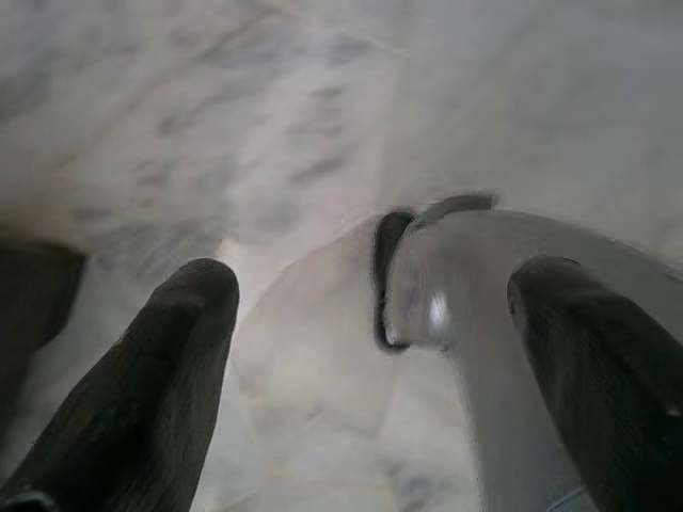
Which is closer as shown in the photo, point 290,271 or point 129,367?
point 129,367

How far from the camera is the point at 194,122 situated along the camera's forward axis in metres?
0.61

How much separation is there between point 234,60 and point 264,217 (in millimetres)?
216

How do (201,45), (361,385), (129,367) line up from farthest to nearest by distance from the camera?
(361,385)
(201,45)
(129,367)

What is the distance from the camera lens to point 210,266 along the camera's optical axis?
3.84 inches

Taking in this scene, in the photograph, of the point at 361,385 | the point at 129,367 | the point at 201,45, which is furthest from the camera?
the point at 361,385

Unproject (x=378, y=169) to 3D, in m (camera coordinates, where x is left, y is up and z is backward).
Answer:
(-0.046, 0.117, -0.600)

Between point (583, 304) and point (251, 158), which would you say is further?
point (251, 158)

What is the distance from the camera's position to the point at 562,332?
79 mm

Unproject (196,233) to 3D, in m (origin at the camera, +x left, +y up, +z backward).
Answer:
(0.216, 0.031, -0.639)

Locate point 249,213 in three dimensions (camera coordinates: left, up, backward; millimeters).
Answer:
(137, 58, -625)

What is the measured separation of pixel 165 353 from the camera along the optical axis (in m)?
0.07

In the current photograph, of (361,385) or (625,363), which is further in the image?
(361,385)

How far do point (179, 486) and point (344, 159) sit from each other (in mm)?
559

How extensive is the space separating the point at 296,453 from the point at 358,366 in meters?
0.18

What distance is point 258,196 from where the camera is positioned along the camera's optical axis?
0.62 metres

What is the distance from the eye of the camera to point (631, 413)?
2.45 inches

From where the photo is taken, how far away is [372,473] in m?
0.68

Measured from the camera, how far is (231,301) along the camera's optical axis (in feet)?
0.31

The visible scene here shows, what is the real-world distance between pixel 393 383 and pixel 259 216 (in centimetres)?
31.4

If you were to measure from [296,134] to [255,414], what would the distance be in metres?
0.42

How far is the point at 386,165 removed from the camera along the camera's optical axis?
0.60 m

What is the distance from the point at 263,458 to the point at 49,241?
500 millimetres
